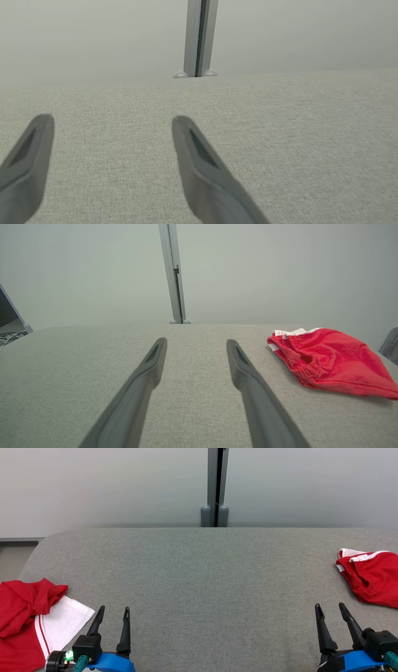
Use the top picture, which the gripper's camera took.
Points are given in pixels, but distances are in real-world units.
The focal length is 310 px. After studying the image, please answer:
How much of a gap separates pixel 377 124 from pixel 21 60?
66.5 centimetres

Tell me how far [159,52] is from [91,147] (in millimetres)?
461

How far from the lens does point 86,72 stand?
703 mm

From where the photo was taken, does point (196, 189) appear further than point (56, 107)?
No

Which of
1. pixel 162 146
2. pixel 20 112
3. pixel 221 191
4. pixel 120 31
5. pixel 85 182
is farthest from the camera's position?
pixel 120 31

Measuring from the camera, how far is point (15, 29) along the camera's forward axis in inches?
23.85

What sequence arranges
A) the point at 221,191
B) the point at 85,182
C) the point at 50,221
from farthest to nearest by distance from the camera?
the point at 85,182, the point at 50,221, the point at 221,191

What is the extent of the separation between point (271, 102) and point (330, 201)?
0.156m

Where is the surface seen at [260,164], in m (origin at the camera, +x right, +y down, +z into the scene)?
(0.053, 0.046, 0.298)

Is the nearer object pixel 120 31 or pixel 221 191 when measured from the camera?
pixel 221 191

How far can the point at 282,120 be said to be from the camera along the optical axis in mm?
366

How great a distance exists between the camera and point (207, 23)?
72.0cm

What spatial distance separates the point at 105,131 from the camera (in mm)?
323

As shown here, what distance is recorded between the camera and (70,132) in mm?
317

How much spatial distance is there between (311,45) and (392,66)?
23.3 cm

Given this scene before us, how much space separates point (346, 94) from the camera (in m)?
0.435

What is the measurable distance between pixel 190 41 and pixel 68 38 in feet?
0.925

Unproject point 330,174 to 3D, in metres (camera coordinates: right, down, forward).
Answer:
(0.109, 0.053, 0.296)

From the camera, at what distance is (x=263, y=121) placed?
0.361 m

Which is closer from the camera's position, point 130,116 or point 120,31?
point 130,116

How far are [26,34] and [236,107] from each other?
1.669 ft

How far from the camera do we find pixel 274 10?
0.741 meters

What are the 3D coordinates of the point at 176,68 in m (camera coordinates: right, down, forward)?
(-0.055, -0.107, 0.756)
